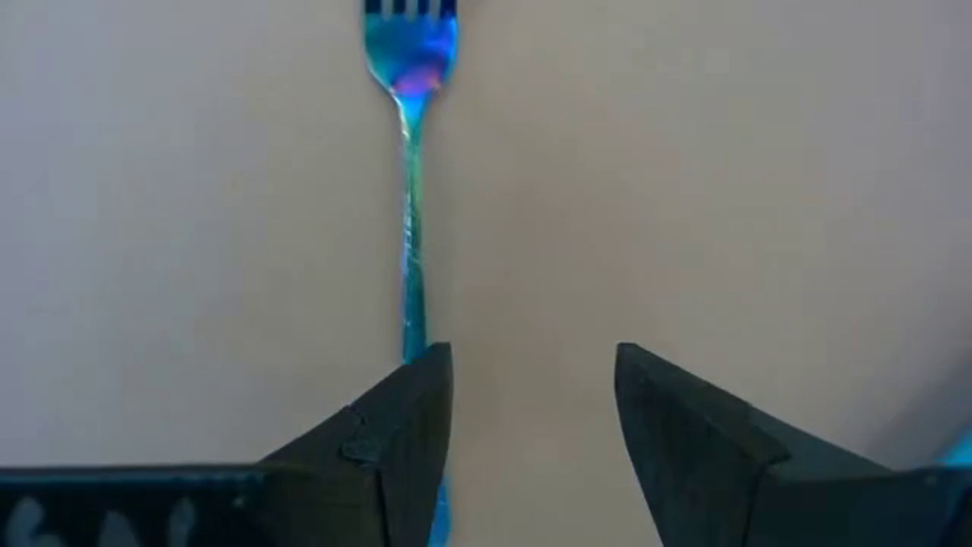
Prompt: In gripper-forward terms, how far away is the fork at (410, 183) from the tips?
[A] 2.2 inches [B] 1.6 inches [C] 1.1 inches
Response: [B] 1.6 inches

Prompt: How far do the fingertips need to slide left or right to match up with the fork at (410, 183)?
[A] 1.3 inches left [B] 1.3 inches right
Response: [A] 1.3 inches left

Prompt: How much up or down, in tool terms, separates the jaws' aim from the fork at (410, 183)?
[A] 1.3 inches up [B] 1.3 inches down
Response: [A] 1.3 inches up

